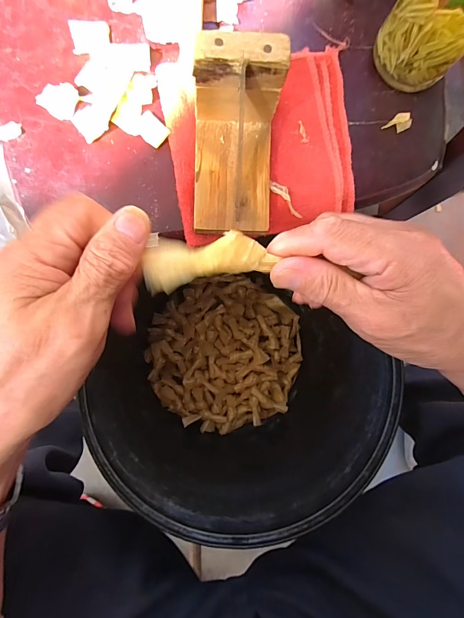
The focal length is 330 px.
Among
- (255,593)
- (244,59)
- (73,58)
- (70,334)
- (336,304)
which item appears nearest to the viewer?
(70,334)

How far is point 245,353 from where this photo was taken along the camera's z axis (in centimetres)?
56.0

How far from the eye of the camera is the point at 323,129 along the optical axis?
0.281m

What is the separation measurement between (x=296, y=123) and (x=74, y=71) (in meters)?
0.190

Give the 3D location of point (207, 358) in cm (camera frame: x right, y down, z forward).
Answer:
(-4.2, 8.4, 55.7)

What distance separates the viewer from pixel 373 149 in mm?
294

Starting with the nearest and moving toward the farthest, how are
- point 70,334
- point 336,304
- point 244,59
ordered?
point 70,334, point 336,304, point 244,59

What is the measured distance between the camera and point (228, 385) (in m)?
0.574

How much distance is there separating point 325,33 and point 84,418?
0.416 meters

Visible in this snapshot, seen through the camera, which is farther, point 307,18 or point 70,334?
point 307,18

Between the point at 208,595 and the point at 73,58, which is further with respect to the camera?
the point at 208,595

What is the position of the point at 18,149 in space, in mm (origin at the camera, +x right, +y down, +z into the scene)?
(-175, -130, 268)

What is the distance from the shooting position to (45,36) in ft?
0.897

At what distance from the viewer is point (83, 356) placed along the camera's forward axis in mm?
140

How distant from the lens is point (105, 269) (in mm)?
147

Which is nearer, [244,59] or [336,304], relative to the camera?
[336,304]

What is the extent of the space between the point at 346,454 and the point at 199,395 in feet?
0.866

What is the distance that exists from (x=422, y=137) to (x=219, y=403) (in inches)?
18.14

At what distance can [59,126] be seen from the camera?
27.1cm

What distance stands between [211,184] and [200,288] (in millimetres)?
336

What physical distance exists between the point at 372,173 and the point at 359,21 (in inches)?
5.51

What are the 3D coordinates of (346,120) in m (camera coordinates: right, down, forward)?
(0.101, -0.166, 0.289)

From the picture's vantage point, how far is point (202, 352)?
21.36 inches
